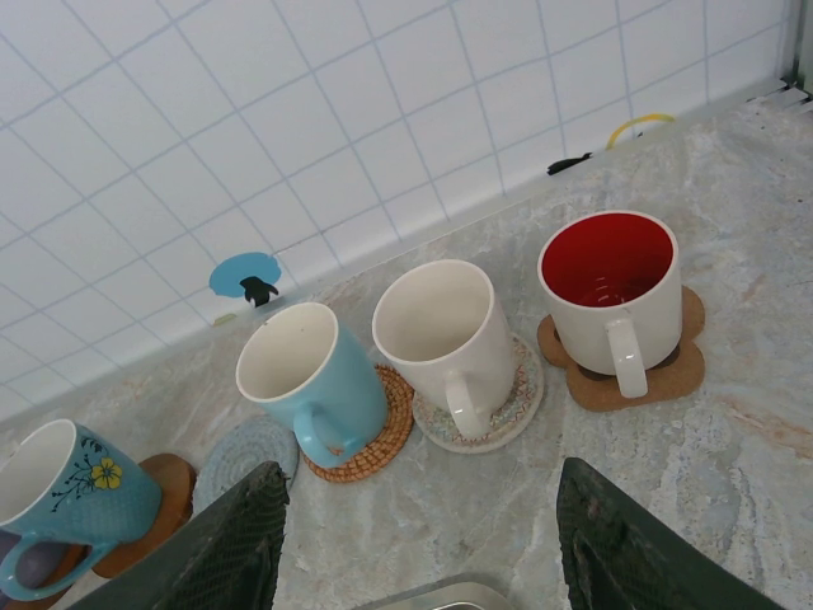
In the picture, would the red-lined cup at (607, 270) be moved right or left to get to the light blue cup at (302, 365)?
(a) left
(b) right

(a) left

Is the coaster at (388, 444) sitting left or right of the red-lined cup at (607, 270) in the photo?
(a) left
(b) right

(a) left

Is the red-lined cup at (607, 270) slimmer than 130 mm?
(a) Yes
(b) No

(a) Yes

